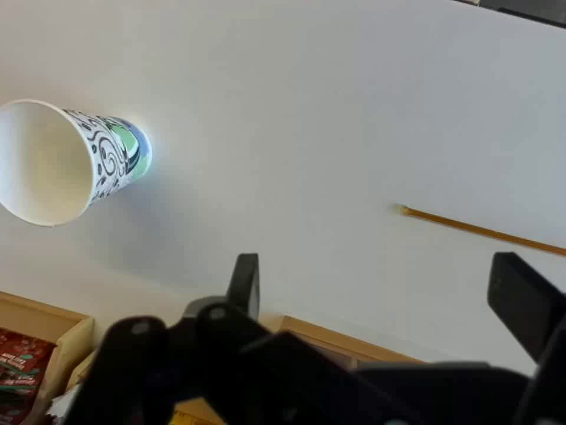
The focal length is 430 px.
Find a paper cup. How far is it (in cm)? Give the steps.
Location: (63, 155)
Opposite edges: (49, 225), (74, 110)
Size in pixels = √((74 − 49)² + (225 − 110)²) = 118 px
Actual size ≈ 8.6 cm
Depth = focal length × actual size ÷ size in pixels = 430 × 8.6 ÷ 118 = 31.3 cm
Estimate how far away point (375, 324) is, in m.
0.416
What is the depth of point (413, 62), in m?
0.353
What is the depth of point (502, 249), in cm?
38.0
